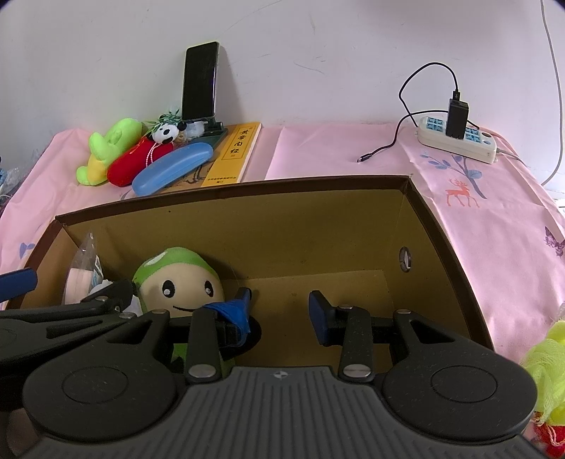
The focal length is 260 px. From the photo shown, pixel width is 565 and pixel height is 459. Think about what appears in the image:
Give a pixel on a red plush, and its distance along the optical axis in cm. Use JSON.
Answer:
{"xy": [134, 162], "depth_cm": 44.3}

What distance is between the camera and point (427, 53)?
1.256ft

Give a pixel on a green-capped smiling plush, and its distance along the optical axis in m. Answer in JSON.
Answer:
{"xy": [179, 278], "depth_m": 0.178}

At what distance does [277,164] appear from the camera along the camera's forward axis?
41.2 cm

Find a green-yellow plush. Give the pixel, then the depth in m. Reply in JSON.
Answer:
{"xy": [106, 152], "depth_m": 0.429}

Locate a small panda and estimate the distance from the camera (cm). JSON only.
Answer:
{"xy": [166, 133], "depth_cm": 45.7}

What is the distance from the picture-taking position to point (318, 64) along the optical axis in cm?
44.3

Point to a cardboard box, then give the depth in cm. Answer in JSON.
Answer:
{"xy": [247, 197], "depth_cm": 19.4}

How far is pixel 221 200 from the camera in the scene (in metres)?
0.19

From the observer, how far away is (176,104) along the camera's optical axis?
515 millimetres

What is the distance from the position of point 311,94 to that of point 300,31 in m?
0.14

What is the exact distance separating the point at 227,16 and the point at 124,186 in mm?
396

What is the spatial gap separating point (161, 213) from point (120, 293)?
0.272 feet

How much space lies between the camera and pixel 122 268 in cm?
24.6

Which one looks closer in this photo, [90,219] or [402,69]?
[90,219]

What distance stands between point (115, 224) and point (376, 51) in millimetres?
523

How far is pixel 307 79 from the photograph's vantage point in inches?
18.43

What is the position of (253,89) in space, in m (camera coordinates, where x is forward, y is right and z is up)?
(0.491, -0.059, 0.294)

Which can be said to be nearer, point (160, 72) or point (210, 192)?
point (210, 192)

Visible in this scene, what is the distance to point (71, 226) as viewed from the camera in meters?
0.20

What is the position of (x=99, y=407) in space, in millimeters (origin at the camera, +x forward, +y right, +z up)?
(34, -36, -35)

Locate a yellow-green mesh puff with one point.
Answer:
(547,367)

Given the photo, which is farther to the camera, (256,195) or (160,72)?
(160,72)
